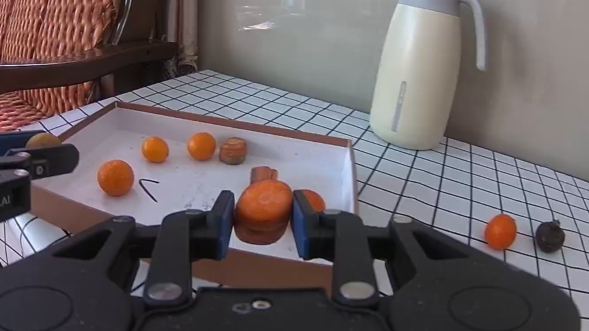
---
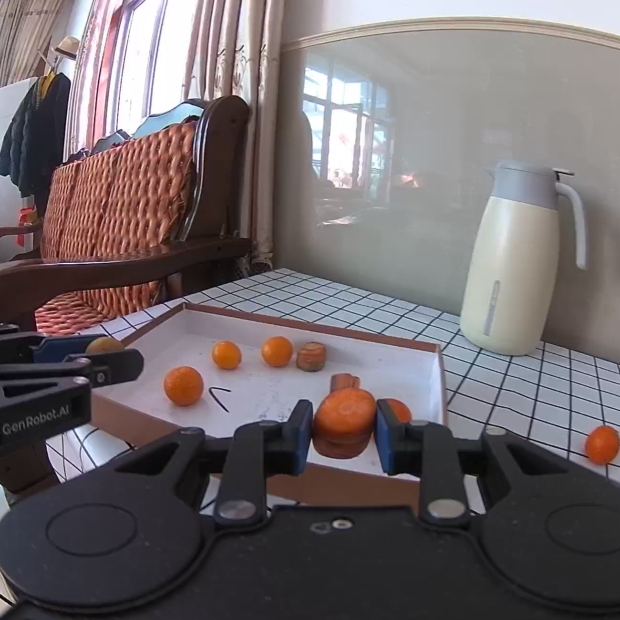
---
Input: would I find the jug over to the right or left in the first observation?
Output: right
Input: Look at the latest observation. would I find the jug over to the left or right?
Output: right
